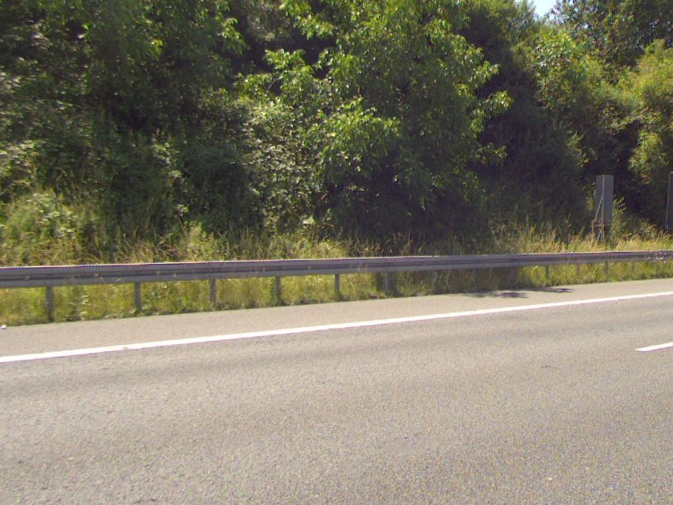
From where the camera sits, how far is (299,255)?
17398mm

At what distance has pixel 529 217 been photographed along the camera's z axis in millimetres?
22804

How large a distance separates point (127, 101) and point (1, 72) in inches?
123

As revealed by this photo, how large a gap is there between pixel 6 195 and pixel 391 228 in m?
9.76

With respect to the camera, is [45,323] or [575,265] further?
[575,265]

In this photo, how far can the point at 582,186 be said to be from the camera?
28.3 m

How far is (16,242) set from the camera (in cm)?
1417

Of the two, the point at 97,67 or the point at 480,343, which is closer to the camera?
the point at 480,343

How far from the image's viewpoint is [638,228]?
89.6 ft

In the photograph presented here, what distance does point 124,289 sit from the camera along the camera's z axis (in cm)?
1285

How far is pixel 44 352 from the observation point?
8.64m

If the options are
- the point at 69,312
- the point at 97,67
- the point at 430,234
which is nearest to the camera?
the point at 69,312

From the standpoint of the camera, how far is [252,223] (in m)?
17.9

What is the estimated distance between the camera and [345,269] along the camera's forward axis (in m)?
15.0

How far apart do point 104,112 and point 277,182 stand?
15.1 feet

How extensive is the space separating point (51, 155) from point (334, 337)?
9657 mm

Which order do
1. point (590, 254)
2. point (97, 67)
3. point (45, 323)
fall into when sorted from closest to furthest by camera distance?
point (45, 323) < point (97, 67) < point (590, 254)

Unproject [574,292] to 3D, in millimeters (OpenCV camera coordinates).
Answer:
(5260, 862, 15673)

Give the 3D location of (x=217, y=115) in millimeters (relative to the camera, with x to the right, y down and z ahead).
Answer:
(-3517, -3956, 22349)

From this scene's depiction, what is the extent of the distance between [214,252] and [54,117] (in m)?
4.77

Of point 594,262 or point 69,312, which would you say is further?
point 594,262

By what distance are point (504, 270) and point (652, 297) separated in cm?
423

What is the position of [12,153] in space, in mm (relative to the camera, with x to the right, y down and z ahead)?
(-6388, -1927, 15436)
